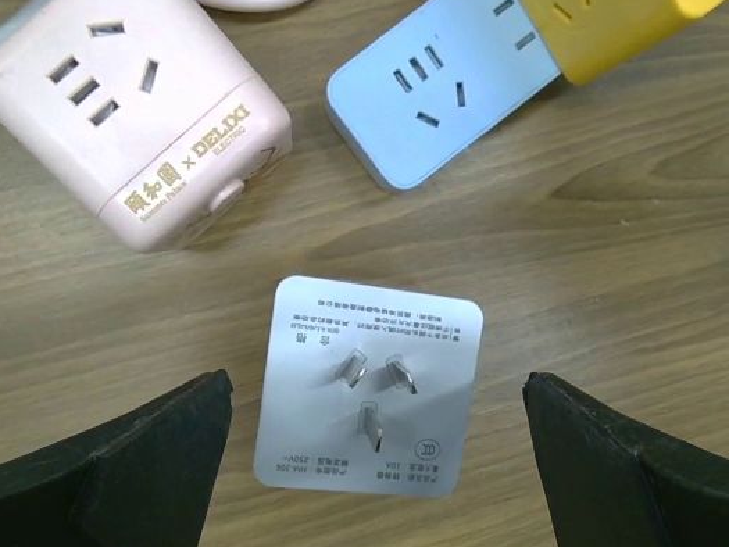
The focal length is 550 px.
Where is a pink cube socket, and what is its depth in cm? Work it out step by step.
Location: (132, 117)
Opposite edges: (52, 171), (213, 22)
Apparent size = √((213 - 52)² + (171 - 22)²) = 219 px
Real size ≈ 5.5 cm
Distance = focal length × real size / apparent size = 550 × 5.5 / 219 = 13.8 cm
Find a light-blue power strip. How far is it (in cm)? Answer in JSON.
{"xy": [438, 95], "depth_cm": 17.4}
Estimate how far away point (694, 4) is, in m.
0.124
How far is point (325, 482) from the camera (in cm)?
15.3
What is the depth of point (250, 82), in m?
0.137
